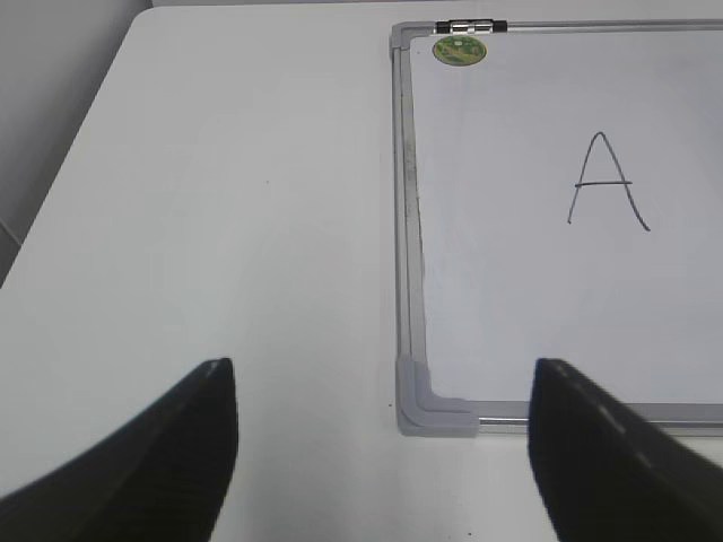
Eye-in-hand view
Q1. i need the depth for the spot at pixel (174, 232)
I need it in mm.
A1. about 447 millimeters

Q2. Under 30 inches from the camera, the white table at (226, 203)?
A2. yes

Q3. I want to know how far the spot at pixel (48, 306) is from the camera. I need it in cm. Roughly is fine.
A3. about 41 centimeters

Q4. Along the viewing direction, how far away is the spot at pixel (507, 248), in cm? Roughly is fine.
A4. about 42 centimeters

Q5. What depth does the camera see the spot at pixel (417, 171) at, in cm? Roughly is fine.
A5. about 48 centimeters

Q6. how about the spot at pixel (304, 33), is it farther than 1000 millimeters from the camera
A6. no

